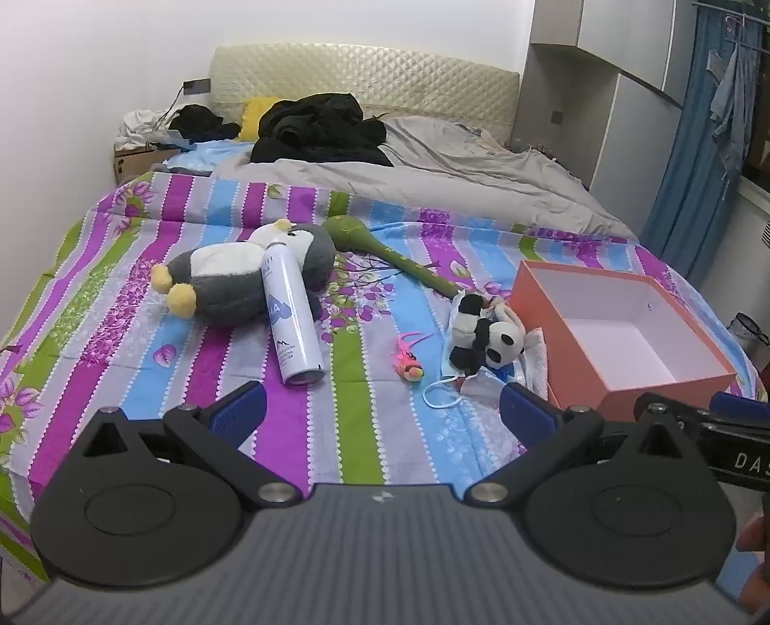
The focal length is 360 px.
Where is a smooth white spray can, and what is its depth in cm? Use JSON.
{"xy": [291, 317], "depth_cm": 47.1}
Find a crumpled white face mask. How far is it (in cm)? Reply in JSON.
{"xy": [535, 362], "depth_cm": 48.2}
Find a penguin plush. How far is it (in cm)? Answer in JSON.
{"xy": [240, 284], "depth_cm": 49.0}
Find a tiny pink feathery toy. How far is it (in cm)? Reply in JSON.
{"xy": [412, 358], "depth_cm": 50.2}
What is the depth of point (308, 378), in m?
0.461
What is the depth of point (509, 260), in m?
0.809
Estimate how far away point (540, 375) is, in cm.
46.4
